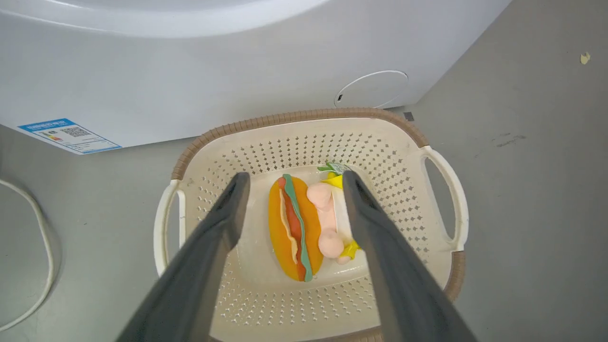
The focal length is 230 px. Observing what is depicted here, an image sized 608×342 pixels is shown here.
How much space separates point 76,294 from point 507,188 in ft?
2.536

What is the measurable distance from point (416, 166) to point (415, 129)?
4.6 cm

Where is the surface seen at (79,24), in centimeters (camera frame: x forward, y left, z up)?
(18.3, 18.4, 11.7)

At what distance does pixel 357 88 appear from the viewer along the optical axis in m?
0.343

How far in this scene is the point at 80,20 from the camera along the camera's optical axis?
182 mm

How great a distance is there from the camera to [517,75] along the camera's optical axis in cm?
49.2

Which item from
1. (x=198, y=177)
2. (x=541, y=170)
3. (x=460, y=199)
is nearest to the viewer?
(x=460, y=199)

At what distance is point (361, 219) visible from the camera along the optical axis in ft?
0.269

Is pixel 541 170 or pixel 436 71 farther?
pixel 541 170

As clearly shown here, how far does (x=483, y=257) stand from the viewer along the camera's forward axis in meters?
0.379

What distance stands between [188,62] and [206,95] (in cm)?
6.0

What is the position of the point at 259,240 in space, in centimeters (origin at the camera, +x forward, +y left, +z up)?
(38.0, 6.7, -12.5)

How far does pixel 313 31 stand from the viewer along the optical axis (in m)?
0.230

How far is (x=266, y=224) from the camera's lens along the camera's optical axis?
0.386 m

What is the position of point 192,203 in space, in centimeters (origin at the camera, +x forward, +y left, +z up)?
(27.9, 13.0, -4.6)

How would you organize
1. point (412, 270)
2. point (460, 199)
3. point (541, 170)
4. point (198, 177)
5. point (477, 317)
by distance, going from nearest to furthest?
point (412, 270) < point (460, 199) < point (198, 177) < point (477, 317) < point (541, 170)

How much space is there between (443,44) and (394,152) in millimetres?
146

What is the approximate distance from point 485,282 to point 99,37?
59.6 cm

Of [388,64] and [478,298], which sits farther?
[478,298]

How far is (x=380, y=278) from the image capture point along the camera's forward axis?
0.213ft

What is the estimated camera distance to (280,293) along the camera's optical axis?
0.341 m

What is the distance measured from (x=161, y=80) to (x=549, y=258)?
0.656 metres

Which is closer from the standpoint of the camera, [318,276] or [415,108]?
[318,276]
